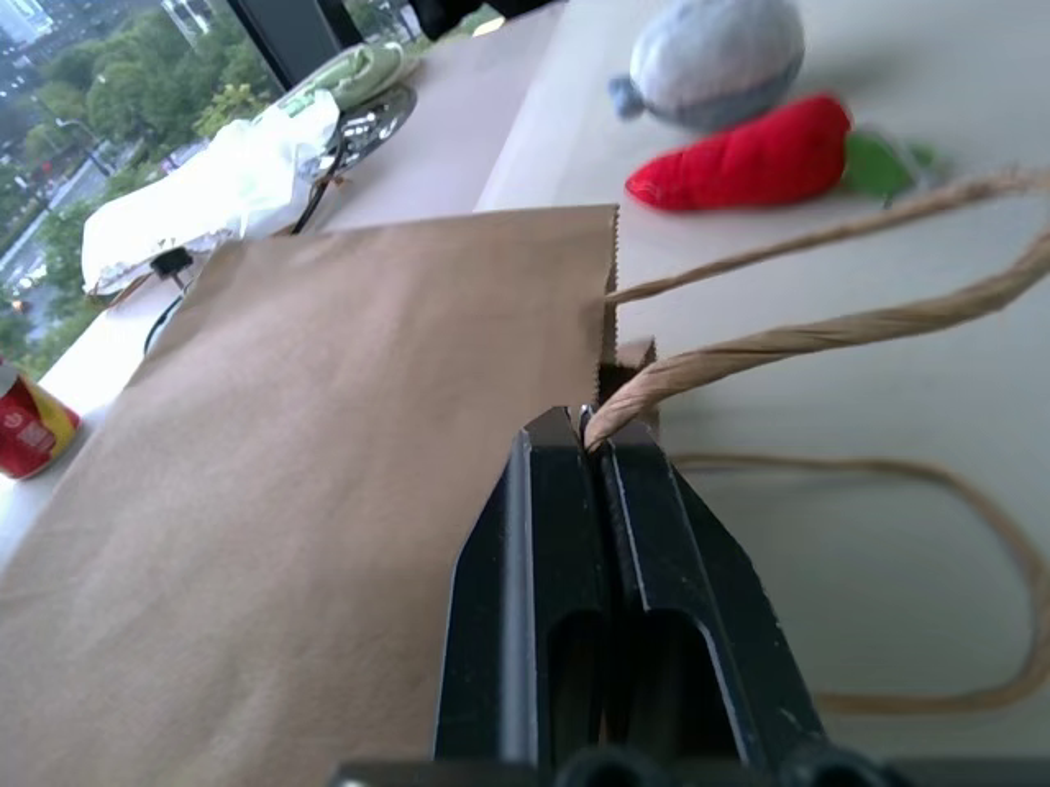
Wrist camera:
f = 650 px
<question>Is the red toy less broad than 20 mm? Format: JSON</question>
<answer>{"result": false}</answer>
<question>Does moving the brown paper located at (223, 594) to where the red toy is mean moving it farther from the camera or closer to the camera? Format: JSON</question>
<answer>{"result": "farther"}</answer>
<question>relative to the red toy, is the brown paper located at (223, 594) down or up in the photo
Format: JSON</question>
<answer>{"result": "down"}</answer>
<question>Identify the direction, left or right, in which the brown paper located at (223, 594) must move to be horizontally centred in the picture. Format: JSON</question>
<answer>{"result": "right"}</answer>
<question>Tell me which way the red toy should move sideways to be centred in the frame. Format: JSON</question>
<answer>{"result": "left"}</answer>
